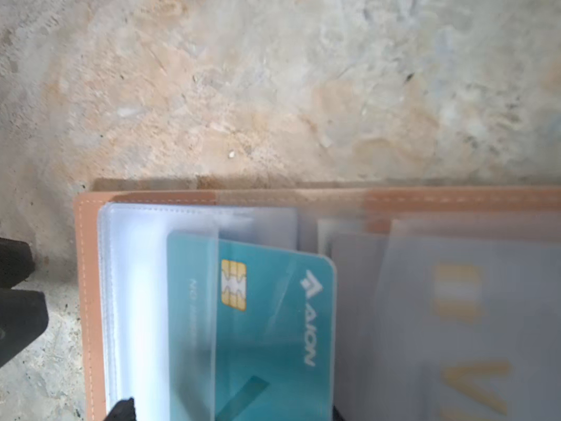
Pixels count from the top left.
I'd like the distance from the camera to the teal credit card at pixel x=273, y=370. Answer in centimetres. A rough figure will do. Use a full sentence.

The camera sees the teal credit card at pixel x=273, y=370 at a depth of 8 cm.

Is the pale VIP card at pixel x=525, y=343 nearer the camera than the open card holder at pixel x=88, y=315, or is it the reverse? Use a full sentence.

Between the open card holder at pixel x=88, y=315 and the pale VIP card at pixel x=525, y=343, the nearer to the camera turns out to be the pale VIP card.

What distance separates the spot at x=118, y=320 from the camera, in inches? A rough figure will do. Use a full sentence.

Looking through the camera, the spot at x=118, y=320 is about 5 in away.

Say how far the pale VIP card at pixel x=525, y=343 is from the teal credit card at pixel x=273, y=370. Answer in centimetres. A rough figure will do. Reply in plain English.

Straight-line distance, the pale VIP card at pixel x=525, y=343 to the teal credit card at pixel x=273, y=370: 5 cm.

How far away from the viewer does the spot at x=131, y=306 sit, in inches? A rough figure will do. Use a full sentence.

Seen from the camera, the spot at x=131, y=306 lies at a depth of 5 in.

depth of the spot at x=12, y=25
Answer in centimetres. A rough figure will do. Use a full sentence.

The range from the camera to the spot at x=12, y=25 is 14 cm.

